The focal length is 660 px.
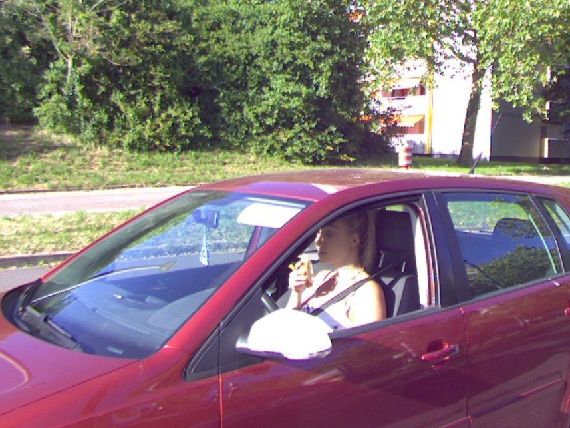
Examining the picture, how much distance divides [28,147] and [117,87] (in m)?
3.35

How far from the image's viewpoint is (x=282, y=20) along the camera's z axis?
73.0 ft

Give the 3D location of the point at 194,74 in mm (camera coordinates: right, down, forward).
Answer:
(-2964, -4458, 21995)

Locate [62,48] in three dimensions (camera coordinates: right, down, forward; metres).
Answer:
(-6.50, -4.69, 19.78)

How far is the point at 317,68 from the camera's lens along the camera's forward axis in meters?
22.6

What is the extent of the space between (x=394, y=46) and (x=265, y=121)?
16.2ft

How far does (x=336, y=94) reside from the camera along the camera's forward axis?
2347 centimetres

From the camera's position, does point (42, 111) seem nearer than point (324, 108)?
Yes

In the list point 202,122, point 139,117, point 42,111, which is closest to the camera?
point 42,111

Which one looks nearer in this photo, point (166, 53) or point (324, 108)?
point (166, 53)

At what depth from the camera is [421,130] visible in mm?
49797

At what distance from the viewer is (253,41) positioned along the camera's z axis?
22205mm

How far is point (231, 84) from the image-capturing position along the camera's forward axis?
22.5 m

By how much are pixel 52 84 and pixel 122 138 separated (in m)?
2.41

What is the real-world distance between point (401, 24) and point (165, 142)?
8.88 metres

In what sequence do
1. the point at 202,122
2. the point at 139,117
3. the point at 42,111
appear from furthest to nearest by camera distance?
the point at 202,122
the point at 139,117
the point at 42,111

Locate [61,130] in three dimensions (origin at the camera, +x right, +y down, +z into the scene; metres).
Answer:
(-6.44, -2.37, 19.78)

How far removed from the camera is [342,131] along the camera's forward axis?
80.0 feet

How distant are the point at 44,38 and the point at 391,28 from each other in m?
10.9

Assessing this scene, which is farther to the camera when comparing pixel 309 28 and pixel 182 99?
pixel 309 28

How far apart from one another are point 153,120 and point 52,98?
2858 mm

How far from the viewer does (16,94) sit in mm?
20032

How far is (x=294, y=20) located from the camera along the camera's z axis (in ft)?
73.1
